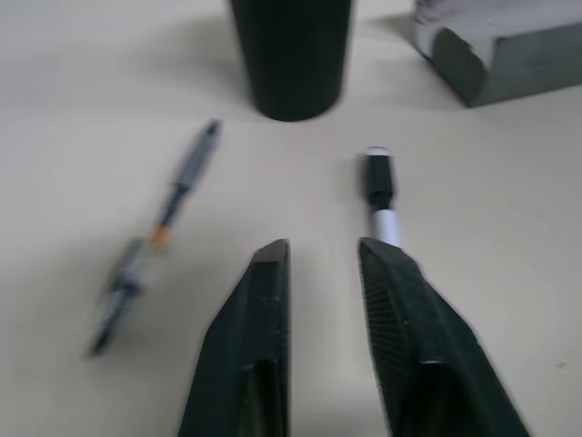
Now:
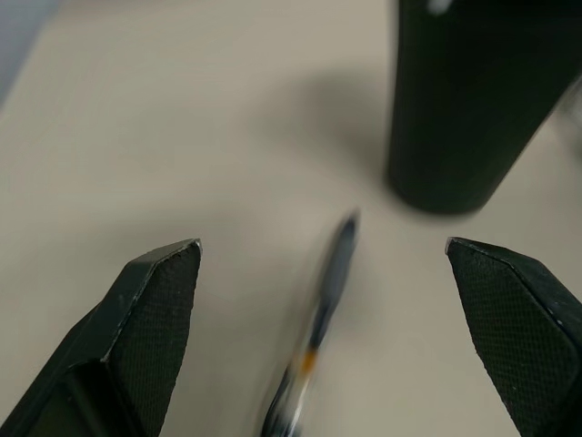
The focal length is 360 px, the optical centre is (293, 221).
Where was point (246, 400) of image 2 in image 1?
[96, 270]
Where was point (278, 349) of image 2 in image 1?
[133, 229]
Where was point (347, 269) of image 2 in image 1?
[205, 163]
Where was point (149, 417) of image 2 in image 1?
on the gripper
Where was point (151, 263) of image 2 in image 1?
on the gripper
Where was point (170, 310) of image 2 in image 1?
on the gripper
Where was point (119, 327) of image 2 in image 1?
on the gripper
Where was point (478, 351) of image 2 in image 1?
on the gripper
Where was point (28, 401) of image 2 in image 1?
on the gripper
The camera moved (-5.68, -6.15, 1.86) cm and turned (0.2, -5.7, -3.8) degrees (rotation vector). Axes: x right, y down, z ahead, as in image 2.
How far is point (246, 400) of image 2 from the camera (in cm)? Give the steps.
Match in image 1: (96, 270)
Lens distortion: small
Without the rotation = (96, 270) rotated by (-0.2, 5.7, 3.8) degrees = (138, 258)
Disparity in y = 258 - 400 = -142 px
Pixels from centre = 258 - 221 = 37 px
Depth = (focal length * move down - pixels from centre * move ahead) / disparity = (360 * (-6.15) - 37 * 1.86) / (-142) = (-2214 - 68.82) / (-142) = -2282.82 / (-142) = 16.1 cm
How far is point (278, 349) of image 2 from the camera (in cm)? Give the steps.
Match in image 1: (133, 229)
Lens distortion: small
Without the rotation = (133, 229) rotated by (-0.2, 5.7, 3.8) degrees = (174, 221)
Disparity in y = 221 - 349 = -128 px
Pixels from centre = 221 - 221 = 0 px
Depth = (focal length * move down - pixels from centre * move ahead) / disparity = (360 * (-6.15) - 0 * 1.86) / (-128) = (-2214 - 0) / (-128) = -2214 / (-128) = 17.3 cm
